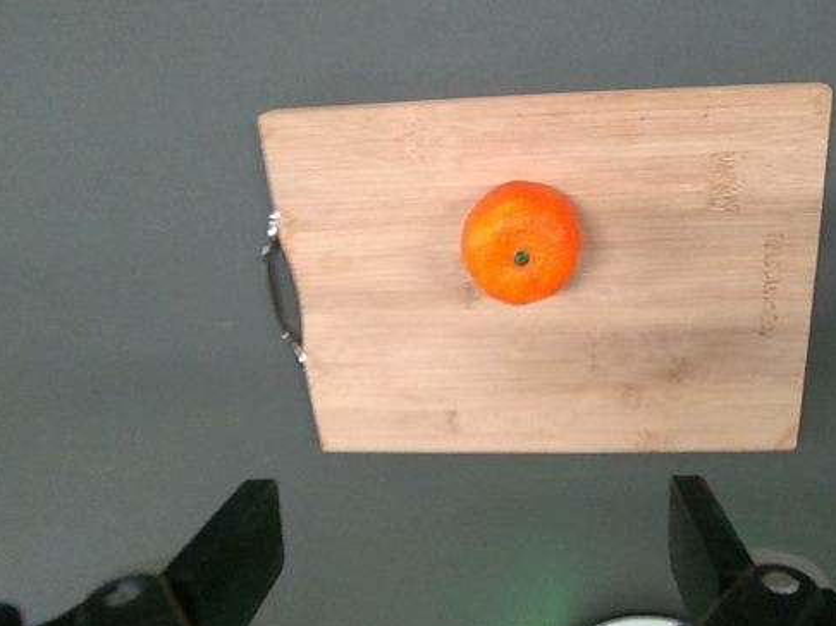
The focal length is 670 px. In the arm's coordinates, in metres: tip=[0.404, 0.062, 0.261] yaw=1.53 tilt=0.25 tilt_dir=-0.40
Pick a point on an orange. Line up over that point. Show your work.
Orange: at (520, 236)
Going straight down, the gripper lands at: (533, 263)
Gap right in the picture ≈ -0.007 m
Gap up in the picture ≈ 0.015 m
Picture right, in the arm's axes = (cos(yaw), sin(yaw)) = (cos(1.53), sin(1.53)) = (0.041, 0.999)
Picture up, in the arm's axes = (-sin(yaw), cos(yaw)) = (-0.999, 0.041)
Move = gap right × picture right + gap up × picture up = -0.007 × (0.041, 0.999) + 0.015 × (-0.999, 0.041) = (-0.015, -0.006) m
Target = tip + move = (0.404, 0.062) + (-0.015, -0.006) = (0.389, 0.056) m
Distance to move = √((-0.015)² + (-0.006)²) = 0.016 m
Lined up to begin with (within 0.02 m)? 0.016 < 0.02, so yes
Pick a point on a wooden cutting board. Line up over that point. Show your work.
Wooden cutting board: at (673, 343)
Going straight down, the gripper lands at: (533, 263)
Gap right in the picture ≈ 0.085 m
Gap up in the picture ≈ -0.072 m
Picture right, in the arm's axes = (cos(yaw), sin(yaw)) = (cos(1.53), sin(1.53)) = (0.041, 0.999)
Picture up, in the arm's axes = (-sin(yaw), cos(yaw)) = (-0.999, 0.041)
Move = gap right × picture right + gap up × picture up = 0.085 × (0.041, 0.999) + (-0.072) × (-0.999, 0.041) = (0.075, 0.082) m
Target = tip + move = (0.404, 0.062) + (0.075, 0.082) = (0.479, 0.144) m
Distance to move = √(0.075² + 0.082²) = 0.111 m
Lined up to begin with (within 0.02 m)? 0.111 ≥ 0.02, so no
